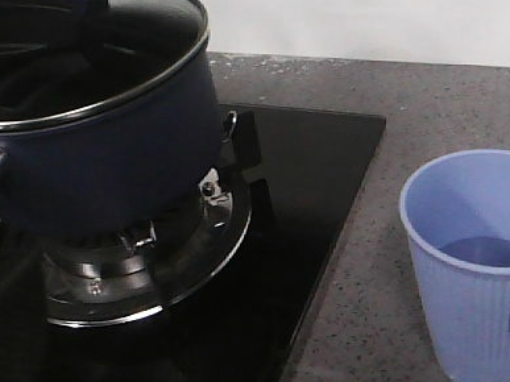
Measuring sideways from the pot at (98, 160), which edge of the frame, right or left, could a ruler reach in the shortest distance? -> left
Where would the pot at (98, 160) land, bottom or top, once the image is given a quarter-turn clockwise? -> top
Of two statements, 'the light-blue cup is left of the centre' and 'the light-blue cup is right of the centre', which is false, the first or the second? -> the first
